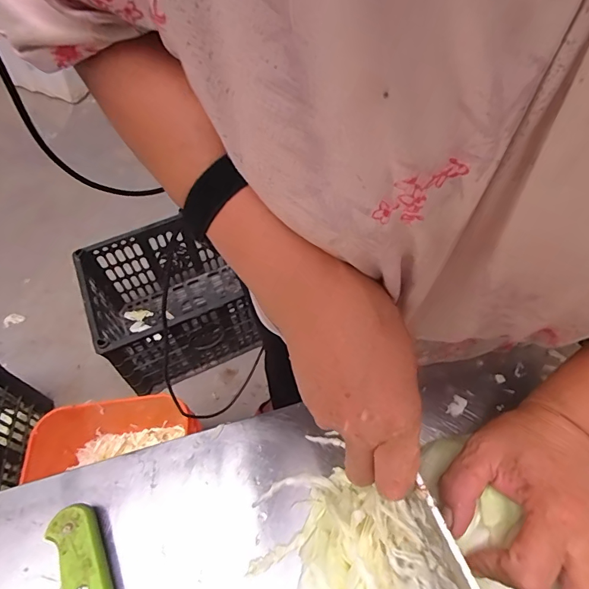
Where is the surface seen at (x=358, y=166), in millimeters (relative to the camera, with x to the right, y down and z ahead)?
(24, -48, 163)

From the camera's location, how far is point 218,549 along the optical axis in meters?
0.307

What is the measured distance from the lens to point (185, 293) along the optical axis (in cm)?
137.2

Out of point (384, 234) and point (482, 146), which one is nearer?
point (482, 146)

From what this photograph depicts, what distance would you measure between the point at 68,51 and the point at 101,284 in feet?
3.526

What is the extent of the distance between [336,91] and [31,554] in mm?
368

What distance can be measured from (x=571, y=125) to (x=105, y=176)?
204.5 cm

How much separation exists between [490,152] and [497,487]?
0.199 metres

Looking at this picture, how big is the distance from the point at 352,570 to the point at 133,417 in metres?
0.790

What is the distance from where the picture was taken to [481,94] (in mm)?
140

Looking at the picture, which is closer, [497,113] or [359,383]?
[497,113]

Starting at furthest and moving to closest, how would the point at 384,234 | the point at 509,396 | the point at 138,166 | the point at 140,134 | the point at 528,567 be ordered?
1. the point at 138,166
2. the point at 509,396
3. the point at 140,134
4. the point at 528,567
5. the point at 384,234

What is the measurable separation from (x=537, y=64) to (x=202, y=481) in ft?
1.082

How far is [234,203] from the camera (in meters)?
0.235

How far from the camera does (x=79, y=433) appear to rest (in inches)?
35.36

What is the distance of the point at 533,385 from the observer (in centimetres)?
37.5

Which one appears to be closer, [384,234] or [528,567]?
[384,234]

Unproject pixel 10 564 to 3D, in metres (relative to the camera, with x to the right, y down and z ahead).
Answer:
(-0.205, 0.195, 0.303)

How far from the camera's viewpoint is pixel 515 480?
0.247 meters

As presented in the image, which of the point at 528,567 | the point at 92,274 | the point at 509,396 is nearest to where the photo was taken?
the point at 528,567

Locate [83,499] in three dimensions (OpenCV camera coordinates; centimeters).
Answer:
(-16.4, 16.0, 32.9)

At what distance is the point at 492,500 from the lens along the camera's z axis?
0.845ft

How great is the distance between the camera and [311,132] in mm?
163
